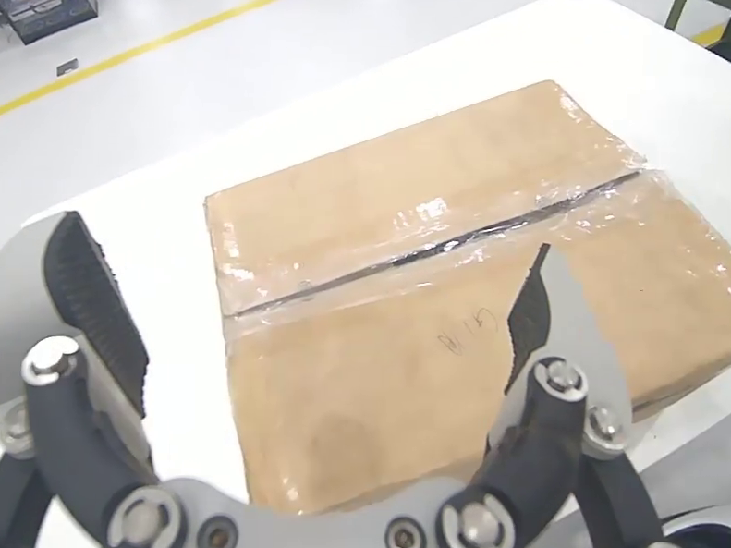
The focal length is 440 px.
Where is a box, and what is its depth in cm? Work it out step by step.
Location: (371, 269)
Edges: (229, 373), (696, 212)
Span in the image = sqrt((696 - 229)^2 + (373 - 212)^2) = 494 px
Actual span: about 30.6 cm
Distance = focal length * actual span / span in the image = 440 * 30.6 / 494 = 27.3 cm
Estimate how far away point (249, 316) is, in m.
0.29
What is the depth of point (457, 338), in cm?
25.5
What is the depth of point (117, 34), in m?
2.31
